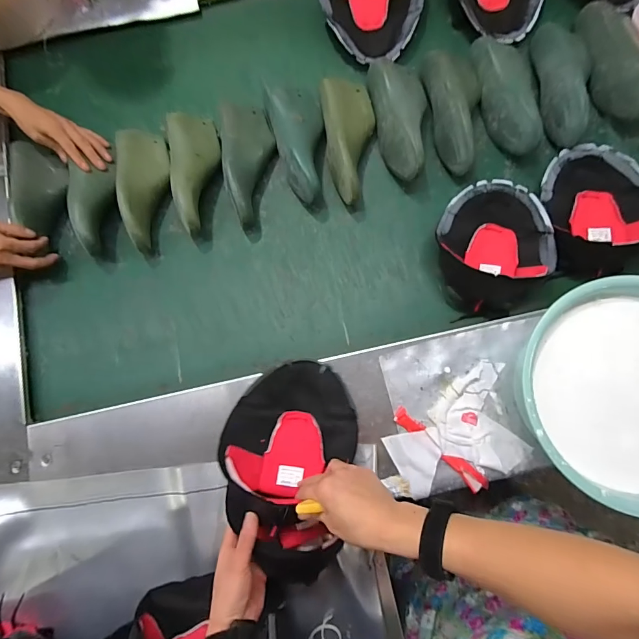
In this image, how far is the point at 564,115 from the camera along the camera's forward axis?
65.5 centimetres

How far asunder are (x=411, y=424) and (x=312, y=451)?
0.179 meters

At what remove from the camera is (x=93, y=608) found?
1.864ft

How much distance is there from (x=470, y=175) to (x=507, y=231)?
0.135m

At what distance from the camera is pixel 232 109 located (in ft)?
2.287

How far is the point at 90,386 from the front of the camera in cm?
66.5

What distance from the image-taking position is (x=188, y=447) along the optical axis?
0.636 metres

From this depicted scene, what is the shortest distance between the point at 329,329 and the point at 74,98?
0.716 m

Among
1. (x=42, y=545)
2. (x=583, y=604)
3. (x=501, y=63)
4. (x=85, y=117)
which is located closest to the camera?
(x=583, y=604)

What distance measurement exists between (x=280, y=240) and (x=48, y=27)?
25.94 inches

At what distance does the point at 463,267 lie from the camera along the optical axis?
0.605 m

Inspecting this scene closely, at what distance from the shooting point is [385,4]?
0.741 metres

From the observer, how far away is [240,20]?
78.9cm

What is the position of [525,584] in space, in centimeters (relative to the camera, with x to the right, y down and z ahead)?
(16.9, 21.7, 30.9)

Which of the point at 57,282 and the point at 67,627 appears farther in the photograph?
the point at 57,282

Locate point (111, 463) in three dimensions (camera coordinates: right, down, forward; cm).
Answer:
(-35.2, 24.2, 64.1)

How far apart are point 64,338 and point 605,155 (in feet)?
3.356

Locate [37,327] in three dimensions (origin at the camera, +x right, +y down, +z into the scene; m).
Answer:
(-0.510, 0.015, 0.687)

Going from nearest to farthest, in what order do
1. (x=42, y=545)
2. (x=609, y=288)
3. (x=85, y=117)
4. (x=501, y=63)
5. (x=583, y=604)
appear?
(x=583, y=604) < (x=609, y=288) < (x=42, y=545) < (x=501, y=63) < (x=85, y=117)

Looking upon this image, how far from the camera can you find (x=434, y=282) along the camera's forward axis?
0.676m

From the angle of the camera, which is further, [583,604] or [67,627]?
[67,627]

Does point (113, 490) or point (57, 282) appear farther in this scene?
point (57, 282)

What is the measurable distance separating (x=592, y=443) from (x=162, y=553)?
25.43 inches
